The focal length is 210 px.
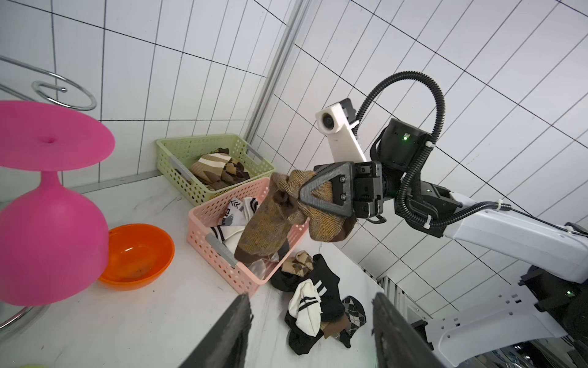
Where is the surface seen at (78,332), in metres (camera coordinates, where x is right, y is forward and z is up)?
(-0.313, 0.286, -0.191)

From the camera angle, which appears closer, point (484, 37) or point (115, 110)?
point (115, 110)

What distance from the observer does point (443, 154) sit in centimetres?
57.0

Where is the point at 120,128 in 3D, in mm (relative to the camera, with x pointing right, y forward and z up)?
(-405, 454, 117)

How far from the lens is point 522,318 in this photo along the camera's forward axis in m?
0.33

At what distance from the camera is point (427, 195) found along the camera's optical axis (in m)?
0.30

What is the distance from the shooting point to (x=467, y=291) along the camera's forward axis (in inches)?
25.10

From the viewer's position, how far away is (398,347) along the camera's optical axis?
0.07 metres

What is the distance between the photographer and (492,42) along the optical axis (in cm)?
47.6

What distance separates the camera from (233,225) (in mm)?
537

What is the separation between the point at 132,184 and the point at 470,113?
2.794ft

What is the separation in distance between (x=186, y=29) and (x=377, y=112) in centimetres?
51.8

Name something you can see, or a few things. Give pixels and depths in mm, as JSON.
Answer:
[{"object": "pink basket", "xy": [222, 264], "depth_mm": 427}, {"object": "green basket", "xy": [178, 178], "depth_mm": 529}, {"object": "brown sock", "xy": [270, 229], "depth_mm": 259}]

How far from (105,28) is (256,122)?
0.49m

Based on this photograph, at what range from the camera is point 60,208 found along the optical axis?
180 millimetres

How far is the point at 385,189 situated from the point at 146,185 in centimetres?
54.9

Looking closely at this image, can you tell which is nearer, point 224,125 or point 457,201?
point 457,201

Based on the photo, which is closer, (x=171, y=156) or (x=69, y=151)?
(x=69, y=151)
